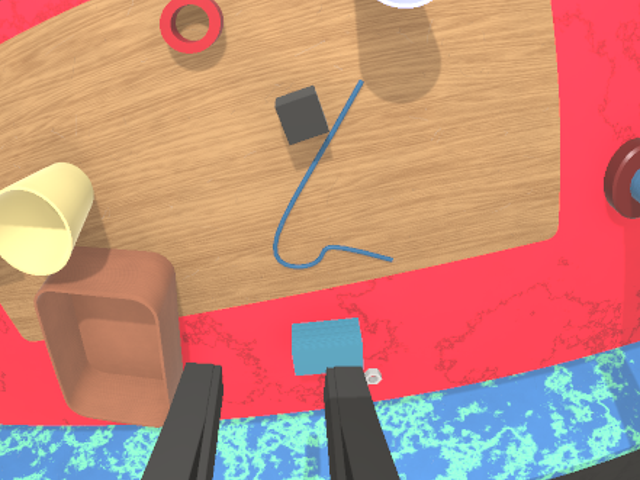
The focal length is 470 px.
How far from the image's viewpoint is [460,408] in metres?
0.692

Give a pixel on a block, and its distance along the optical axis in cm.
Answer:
(301, 115), 36.4 cm

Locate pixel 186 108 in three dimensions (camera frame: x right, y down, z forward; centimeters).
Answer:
(-11.6, -11.7, 38.8)

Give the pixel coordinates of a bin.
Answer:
(113, 334)

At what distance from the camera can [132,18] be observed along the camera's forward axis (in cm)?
34.3

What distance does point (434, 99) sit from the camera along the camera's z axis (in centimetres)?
39.7

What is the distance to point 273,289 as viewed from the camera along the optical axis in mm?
490

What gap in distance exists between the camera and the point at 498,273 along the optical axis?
498 millimetres

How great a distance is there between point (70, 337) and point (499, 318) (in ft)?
1.670

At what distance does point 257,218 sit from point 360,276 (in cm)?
12.5

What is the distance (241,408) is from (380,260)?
28.4 cm

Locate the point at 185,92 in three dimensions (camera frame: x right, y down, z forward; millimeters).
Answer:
(-116, -130, 380)

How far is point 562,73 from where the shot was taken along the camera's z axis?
38.7 cm

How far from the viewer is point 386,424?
69.1cm

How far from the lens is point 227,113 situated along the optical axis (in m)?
0.393

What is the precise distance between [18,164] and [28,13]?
15.4cm
